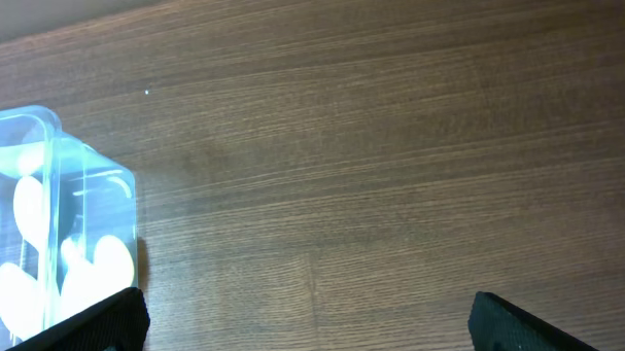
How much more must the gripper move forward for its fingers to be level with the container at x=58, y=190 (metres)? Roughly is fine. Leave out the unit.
0.17
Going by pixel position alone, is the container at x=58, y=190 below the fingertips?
no
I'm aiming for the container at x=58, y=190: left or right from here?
left
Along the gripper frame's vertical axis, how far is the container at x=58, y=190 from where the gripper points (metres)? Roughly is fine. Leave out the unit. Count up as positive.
-0.05
